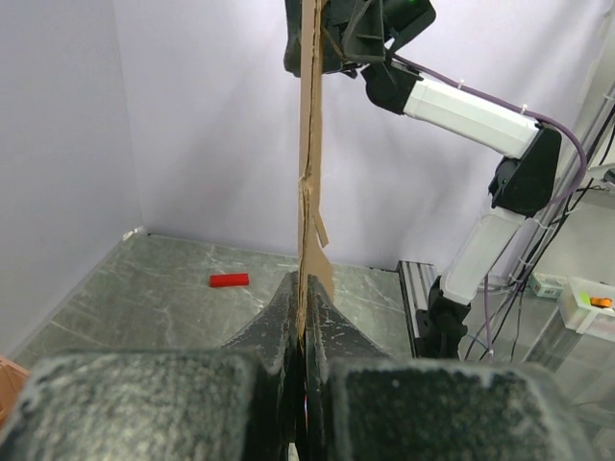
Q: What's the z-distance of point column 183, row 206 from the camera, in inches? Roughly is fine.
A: about 39 in
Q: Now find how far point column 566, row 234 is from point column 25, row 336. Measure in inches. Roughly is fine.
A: about 46 in
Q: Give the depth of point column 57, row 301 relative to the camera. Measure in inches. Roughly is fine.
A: about 29 in
